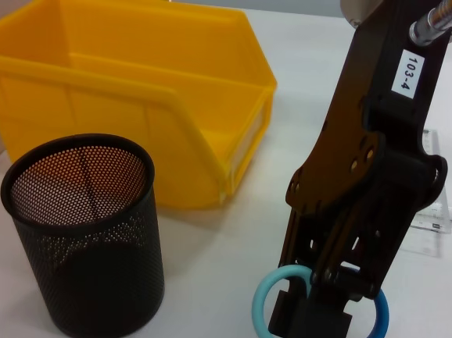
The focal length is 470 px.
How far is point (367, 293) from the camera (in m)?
0.182
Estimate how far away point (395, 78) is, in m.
0.189
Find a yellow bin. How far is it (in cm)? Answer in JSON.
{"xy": [132, 86], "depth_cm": 31.1}
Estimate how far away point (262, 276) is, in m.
0.341
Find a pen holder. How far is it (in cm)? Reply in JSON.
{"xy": [85, 250], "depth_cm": 24.9}
